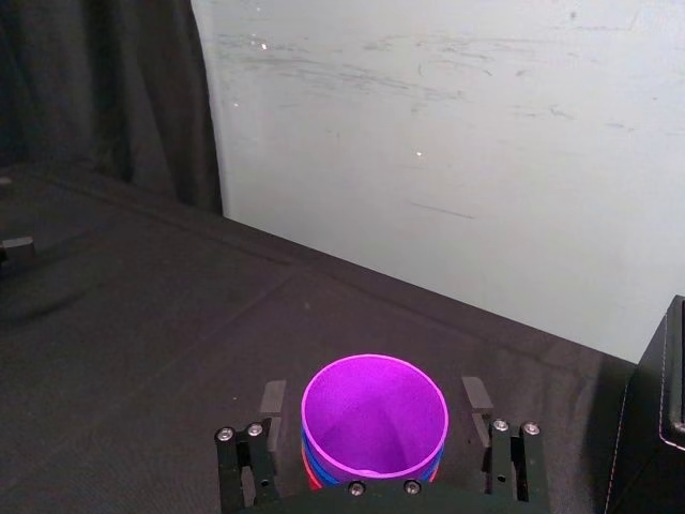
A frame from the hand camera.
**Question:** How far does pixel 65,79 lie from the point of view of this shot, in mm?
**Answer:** Seen from the camera, pixel 65,79 lies at a depth of 710 millimetres.

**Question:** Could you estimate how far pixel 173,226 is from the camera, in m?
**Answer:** Measured from the camera, pixel 173,226 is 0.543 metres away.

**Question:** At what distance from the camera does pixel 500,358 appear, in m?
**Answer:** Seen from the camera, pixel 500,358 lies at a depth of 0.358 metres.

